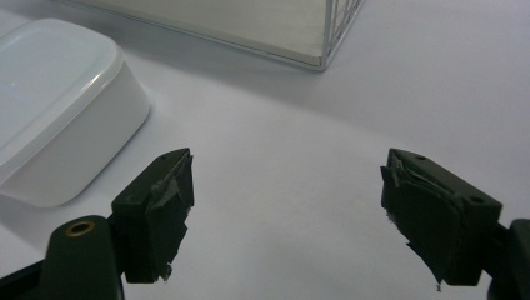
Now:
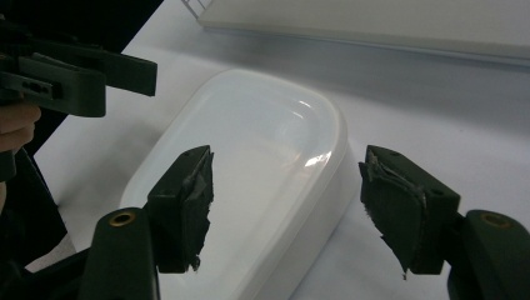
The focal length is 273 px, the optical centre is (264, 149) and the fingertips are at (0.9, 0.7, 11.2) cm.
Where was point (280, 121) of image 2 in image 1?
[73, 53]
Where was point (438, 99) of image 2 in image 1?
[210, 68]
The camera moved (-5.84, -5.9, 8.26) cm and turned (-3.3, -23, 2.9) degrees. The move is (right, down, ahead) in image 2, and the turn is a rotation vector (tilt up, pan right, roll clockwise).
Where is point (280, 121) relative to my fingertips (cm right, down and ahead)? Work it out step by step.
Match in image 1: (73, 53)
Lens distortion: small
With the camera's turn undone = (73, 53) rotated by (3.3, 23, -2.9) degrees = (200, 58)
Shift in x = 200 − 280 = -80 px
Pixels from centre = 200 − 264 = -64 px
Depth = (focal length × move right − pixels from centre × move ahead) ÷ shift = (273 × (-5.84) − (-64) × 8.26) ÷ (-80) = (-1594.32 − (-528.64)) ÷ (-80) = -1065.68 ÷ (-80) = 13.3 cm
Right of the camera = (x − centre x) × depth ÷ focal length = (280 − 264) × 13.3 ÷ 273 = 0.8 cm
Down from the camera = (y − centre y) × depth ÷ focal length = (121 − 149) × 13.3 ÷ 273 = -1.4 cm
From the fingertips = (right, down, depth) − fingertips = (0.8, -1.4, 13.3) − (0.9, 0.7, 11.2) = (-0.1, -2.1, 2.1) cm
Between the fingers? no
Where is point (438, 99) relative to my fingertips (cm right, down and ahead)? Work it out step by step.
Match in image 1: (210, 68)
Lens distortion: small
With the camera's turn undone = (210, 68) rotated by (3.3, 23, -2.9) degrees = (317, 51)
Shift in x = 317 − 438 = -121 px
Pixels from centre = 317 − 264 = 53 px
Depth = (focal length × move right − pixels from centre × move ahead) ÷ shift = (273 × (-5.84) − 53 × 8.26) ÷ (-121) = (-1594.32 − 437.78) ÷ (-121) = -2032.1 ÷ (-121) = 16.8 cm
Right of the camera = (x − centre x) × depth ÷ focal length = (438 − 264) × 16.8 ÷ 273 = 10.7 cm
Down from the camera = (y − centre y) × depth ÷ focal length = (99 − 149) × 16.8 ÷ 273 = -3.1 cm
From the fingertips = (right, down, depth) − fingertips = (10.7, -3.1, 16.8) − (0.9, 0.7, 11.2) = (9.8, -3.8, 5.6) cm
Between the fingers? no
